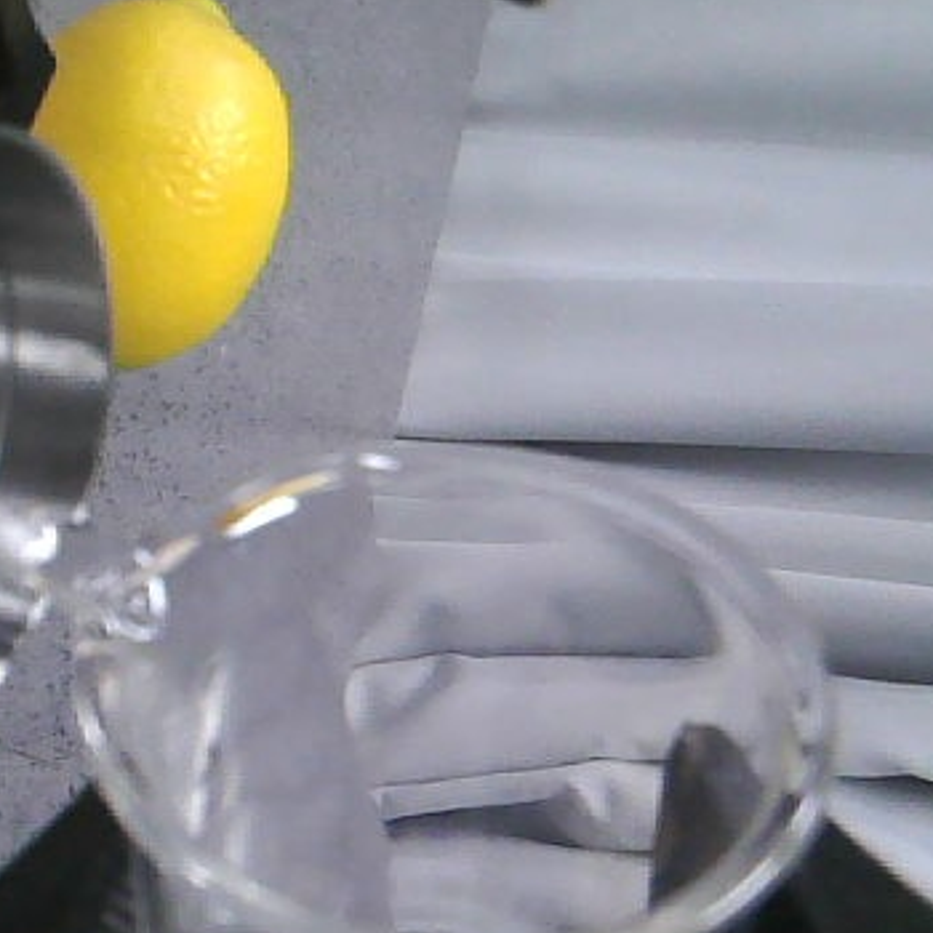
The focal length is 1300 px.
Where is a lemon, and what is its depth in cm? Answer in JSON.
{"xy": [163, 107], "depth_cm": 27.6}
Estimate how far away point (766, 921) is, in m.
0.09
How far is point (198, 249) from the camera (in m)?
0.28
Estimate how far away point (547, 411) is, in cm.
65.4
